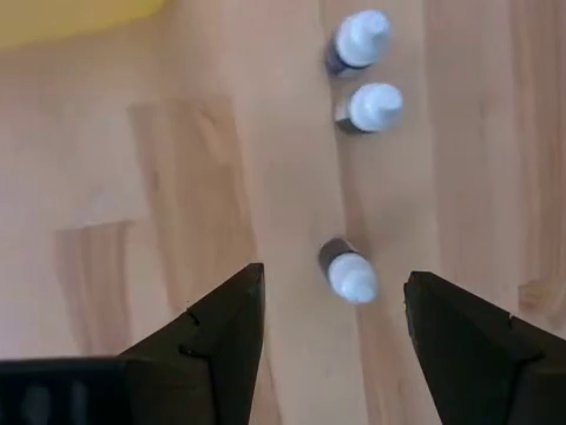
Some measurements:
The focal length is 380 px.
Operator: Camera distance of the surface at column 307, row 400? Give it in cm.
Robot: 19.7 cm
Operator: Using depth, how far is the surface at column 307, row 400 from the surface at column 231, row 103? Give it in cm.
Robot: 15.2 cm
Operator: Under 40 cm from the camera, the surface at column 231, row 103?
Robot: Yes
